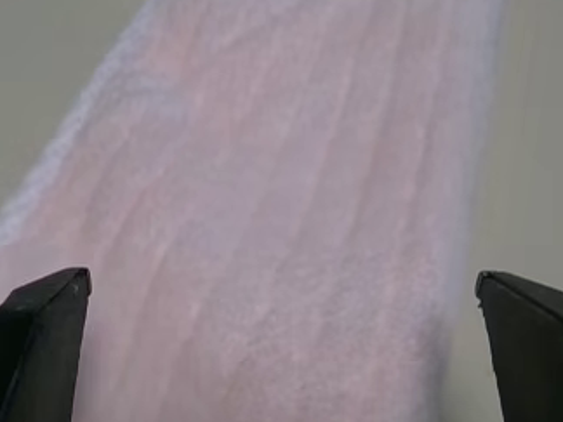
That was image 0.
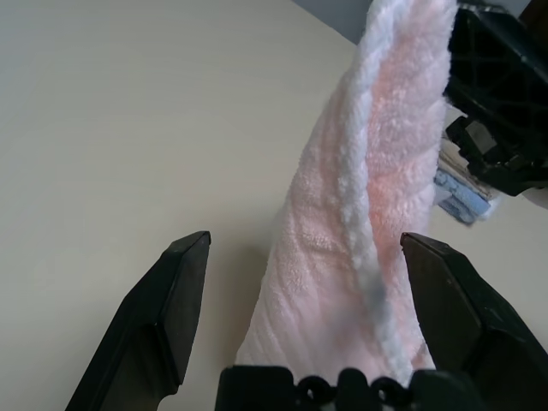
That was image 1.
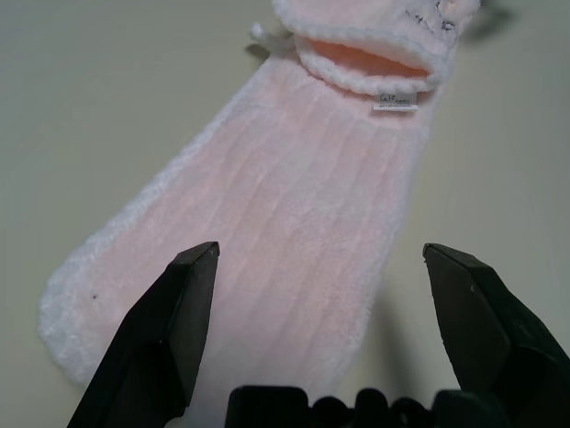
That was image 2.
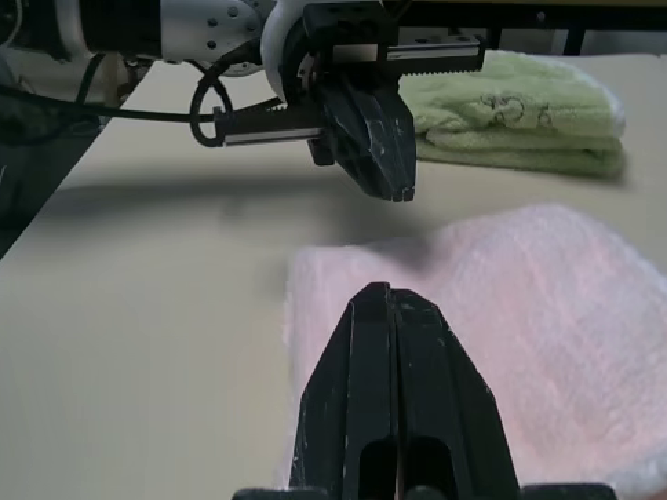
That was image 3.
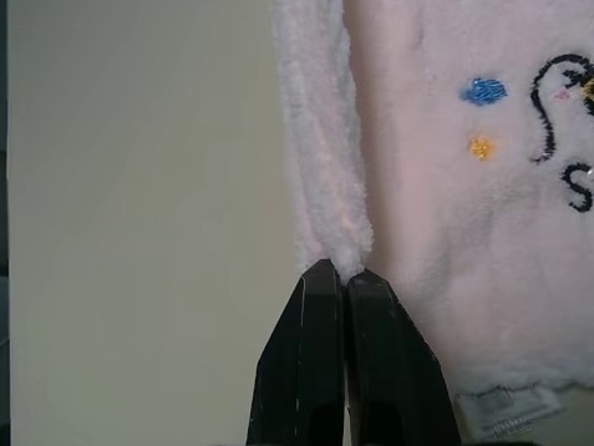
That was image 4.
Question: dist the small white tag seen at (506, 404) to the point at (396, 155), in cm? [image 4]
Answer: 7.4 cm

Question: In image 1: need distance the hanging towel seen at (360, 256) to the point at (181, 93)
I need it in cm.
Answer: 42.2 cm

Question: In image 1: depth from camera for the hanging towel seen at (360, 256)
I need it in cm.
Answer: 12.5 cm

